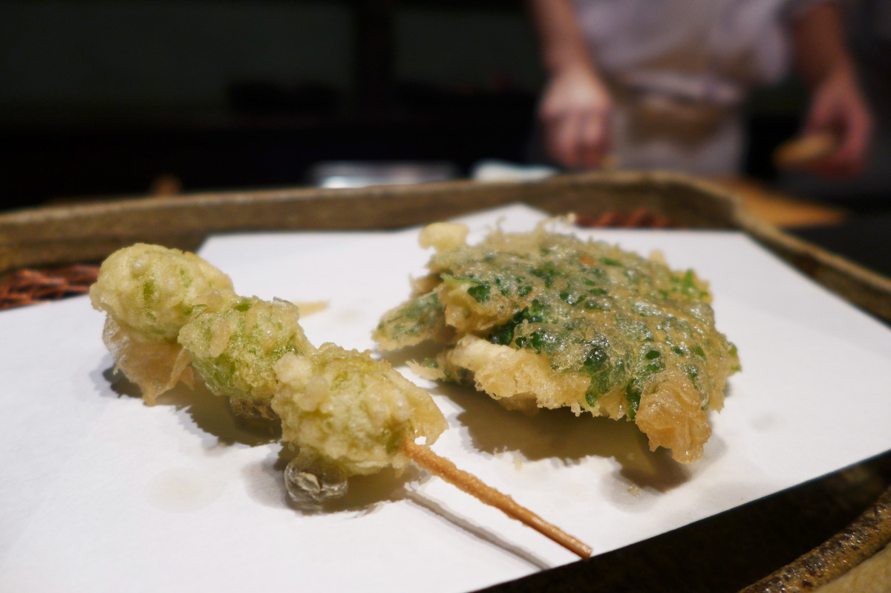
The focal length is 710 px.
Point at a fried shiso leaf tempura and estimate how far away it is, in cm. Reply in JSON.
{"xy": [569, 330], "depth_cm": 14.6}
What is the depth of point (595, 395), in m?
0.140
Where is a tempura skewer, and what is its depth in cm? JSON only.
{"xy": [280, 377], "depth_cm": 12.8}
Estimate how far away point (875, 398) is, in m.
0.163
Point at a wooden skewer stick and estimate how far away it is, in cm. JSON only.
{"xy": [490, 496], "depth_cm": 12.7}
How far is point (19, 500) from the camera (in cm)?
12.8
